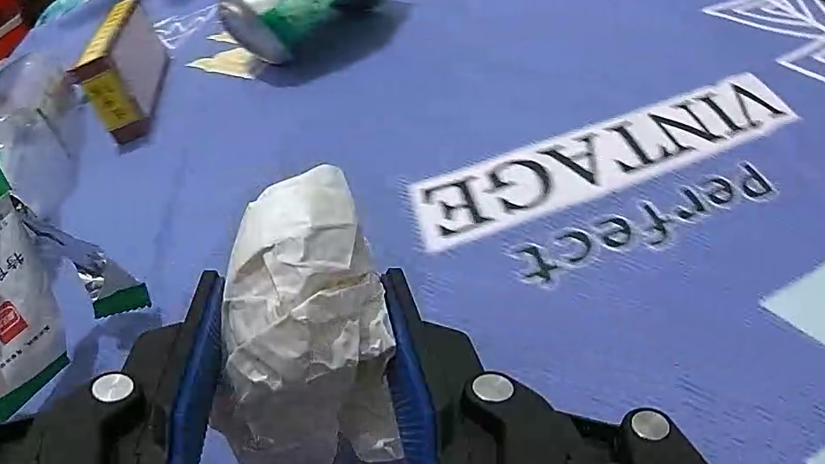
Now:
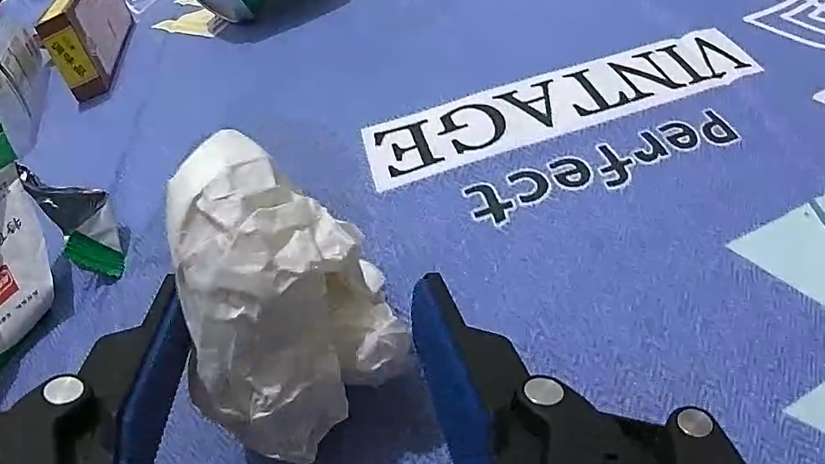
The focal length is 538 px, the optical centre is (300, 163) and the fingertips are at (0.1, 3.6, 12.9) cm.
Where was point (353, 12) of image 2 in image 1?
[393, 55]
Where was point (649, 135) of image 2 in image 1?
[689, 192]
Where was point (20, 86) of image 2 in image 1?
[57, 126]
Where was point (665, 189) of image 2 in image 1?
[704, 247]
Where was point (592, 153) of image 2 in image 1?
[635, 211]
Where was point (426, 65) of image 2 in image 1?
[469, 114]
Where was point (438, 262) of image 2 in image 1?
[490, 325]
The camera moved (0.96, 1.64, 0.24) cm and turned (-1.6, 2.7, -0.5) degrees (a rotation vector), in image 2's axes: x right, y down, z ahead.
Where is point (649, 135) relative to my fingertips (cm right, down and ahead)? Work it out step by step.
Match in image 1: (689, 192)
Lens distortion: too large to triangulate
Estimated depth ~ 15.8 cm
Right of the camera ~ 12.1 cm
Down from the camera ~ -1.0 cm
Offset = (right, down, depth) - fingertips = (12.1, -1.0, 15.8) - (0.1, 3.6, 12.9) = (12.0, -4.6, 2.9) cm
Between the fingers? no
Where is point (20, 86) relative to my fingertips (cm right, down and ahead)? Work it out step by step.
Match in image 1: (57, 126)
Lens distortion: too large to triangulate
Estimated depth ~ 30.4 cm
Right of the camera ~ -17.7 cm
Down from the camera ~ -4.9 cm
Offset = (right, down, depth) - fingertips = (-17.7, -4.9, 30.4) - (0.1, 3.6, 12.9) = (-17.8, -8.5, 17.5) cm
Between the fingers? no
